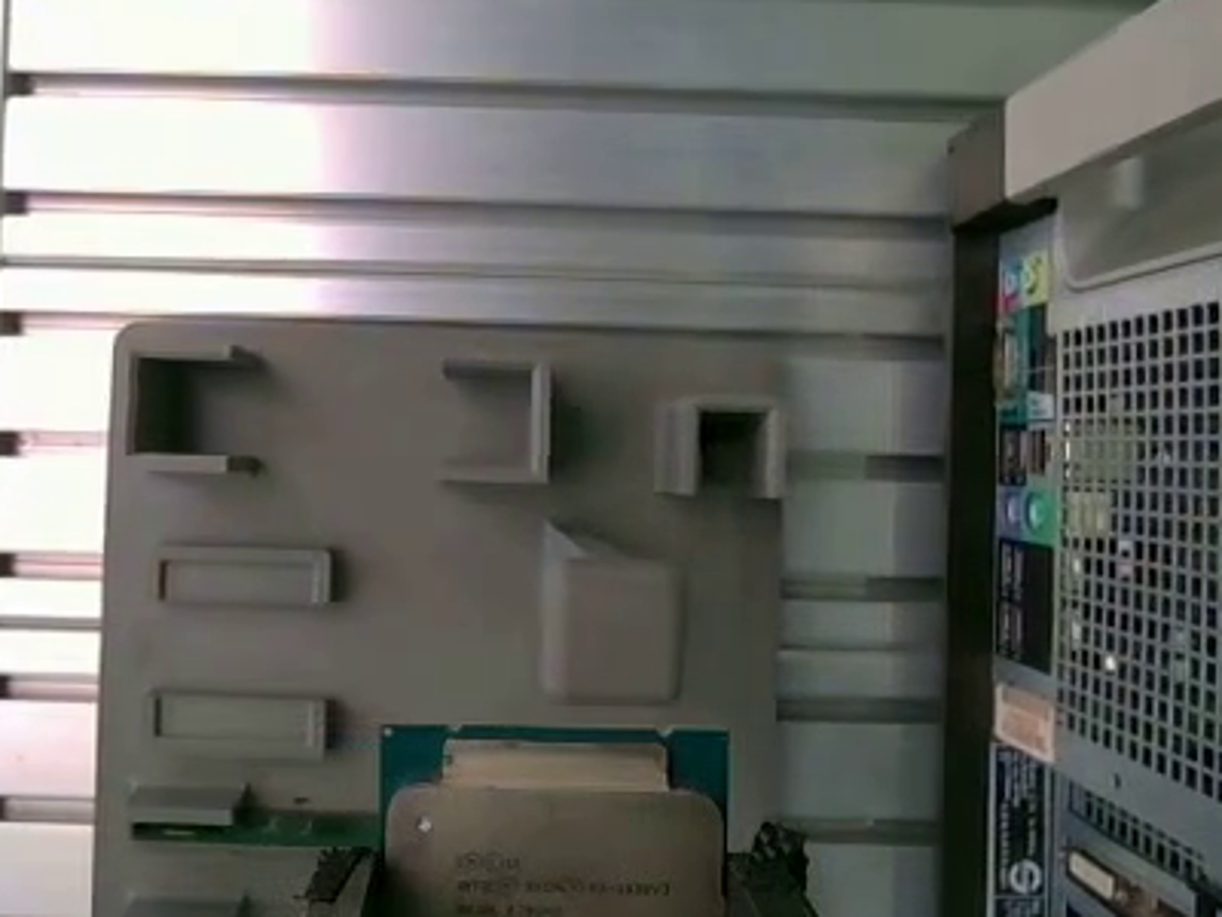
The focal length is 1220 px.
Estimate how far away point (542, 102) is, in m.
0.400
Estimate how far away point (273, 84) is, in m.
0.400
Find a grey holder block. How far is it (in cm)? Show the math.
Location: (609, 603)
Endpoints: (611, 548), (611, 701)
Span in pixels = 701 - 548 = 153 px
Physical span ≈ 3.1 cm
Distance from the camera = focal length × physical span / span in pixels = 1220 × 3.1 / 153 = 24.7 cm
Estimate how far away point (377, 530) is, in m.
0.390
